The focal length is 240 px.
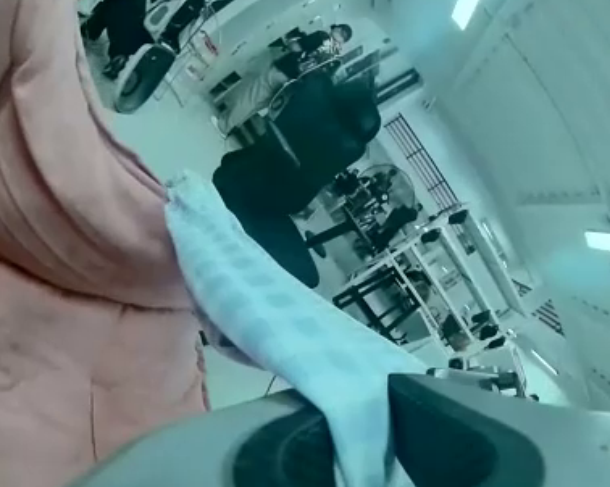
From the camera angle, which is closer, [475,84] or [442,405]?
[442,405]

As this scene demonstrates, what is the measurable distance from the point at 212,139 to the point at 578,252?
14.272 ft

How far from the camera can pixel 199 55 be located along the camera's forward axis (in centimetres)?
207.7

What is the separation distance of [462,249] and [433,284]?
2.045ft

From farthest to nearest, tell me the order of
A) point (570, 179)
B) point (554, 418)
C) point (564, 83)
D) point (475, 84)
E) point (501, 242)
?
point (501, 242) > point (475, 84) > point (570, 179) > point (564, 83) > point (554, 418)

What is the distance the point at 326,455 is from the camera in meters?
0.07

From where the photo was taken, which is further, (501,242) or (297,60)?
(501,242)

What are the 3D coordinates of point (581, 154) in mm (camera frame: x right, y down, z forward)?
(2481, -919, 1265)

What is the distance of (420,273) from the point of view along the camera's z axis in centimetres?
271.2

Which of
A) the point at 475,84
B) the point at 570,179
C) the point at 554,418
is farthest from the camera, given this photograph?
the point at 475,84

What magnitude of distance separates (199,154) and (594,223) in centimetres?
382.3

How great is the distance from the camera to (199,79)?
94.48 inches

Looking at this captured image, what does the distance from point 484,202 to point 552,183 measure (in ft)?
4.78

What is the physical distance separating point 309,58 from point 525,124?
2.42 meters

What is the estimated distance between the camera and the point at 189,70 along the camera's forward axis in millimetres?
2187

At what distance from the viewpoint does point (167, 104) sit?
1.87m

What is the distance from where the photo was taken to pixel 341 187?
3.68 meters

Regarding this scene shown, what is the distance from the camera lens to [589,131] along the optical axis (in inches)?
41.88

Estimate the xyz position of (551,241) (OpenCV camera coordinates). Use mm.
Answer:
(3269, -72, 2219)

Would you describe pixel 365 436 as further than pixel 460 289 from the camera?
No

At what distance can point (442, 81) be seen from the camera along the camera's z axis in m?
2.65

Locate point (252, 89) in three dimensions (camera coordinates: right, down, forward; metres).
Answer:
(-0.617, -1.600, 2.415)

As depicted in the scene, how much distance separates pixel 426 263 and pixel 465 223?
0.70 meters
